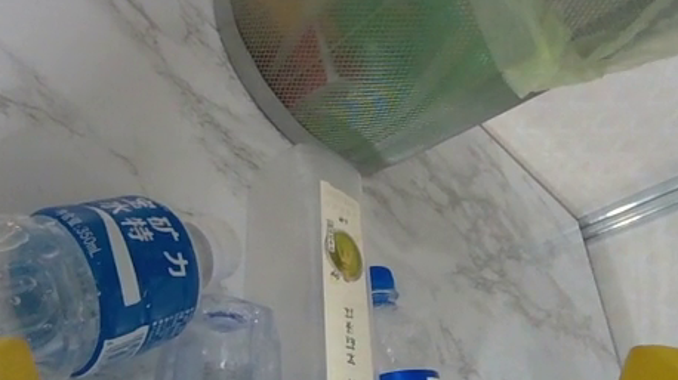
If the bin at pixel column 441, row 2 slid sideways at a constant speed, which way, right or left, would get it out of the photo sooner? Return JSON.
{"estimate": "right"}
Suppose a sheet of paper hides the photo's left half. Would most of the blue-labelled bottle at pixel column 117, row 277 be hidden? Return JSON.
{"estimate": "yes"}
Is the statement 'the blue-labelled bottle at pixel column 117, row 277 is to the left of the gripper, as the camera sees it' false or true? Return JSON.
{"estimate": "true"}
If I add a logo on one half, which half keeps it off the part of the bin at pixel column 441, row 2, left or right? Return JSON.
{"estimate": "left"}
